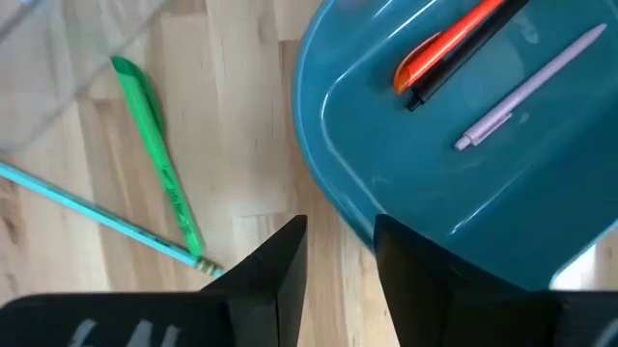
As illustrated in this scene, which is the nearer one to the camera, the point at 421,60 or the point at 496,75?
the point at 421,60

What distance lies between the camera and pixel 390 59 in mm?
218

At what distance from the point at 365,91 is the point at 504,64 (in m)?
0.110

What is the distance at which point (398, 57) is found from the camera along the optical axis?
21.9 cm

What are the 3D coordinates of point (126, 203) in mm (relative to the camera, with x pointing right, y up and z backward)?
(-129, -20, -212)

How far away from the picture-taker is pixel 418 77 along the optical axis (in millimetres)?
214

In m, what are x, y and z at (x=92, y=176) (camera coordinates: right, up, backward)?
(-0.149, -0.002, -0.207)

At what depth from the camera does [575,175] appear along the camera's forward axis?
0.224m

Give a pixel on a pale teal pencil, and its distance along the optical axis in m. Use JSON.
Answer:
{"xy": [97, 217], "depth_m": 0.208}

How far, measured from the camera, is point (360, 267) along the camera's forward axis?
242 millimetres

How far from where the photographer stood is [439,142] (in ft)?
0.767

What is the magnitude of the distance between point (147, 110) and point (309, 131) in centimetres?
10.6

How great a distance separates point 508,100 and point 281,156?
17.5 cm

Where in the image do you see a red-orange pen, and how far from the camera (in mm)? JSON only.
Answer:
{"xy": [449, 43], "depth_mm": 212}

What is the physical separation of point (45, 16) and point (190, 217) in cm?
15.3

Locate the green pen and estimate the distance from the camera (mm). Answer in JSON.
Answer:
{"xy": [161, 162], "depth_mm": 205}

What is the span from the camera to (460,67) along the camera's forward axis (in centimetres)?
22.5

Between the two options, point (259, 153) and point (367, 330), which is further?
point (367, 330)

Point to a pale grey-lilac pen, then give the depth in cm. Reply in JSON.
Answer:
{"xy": [526, 92], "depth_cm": 23.4}

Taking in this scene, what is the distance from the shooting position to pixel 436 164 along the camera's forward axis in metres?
0.236
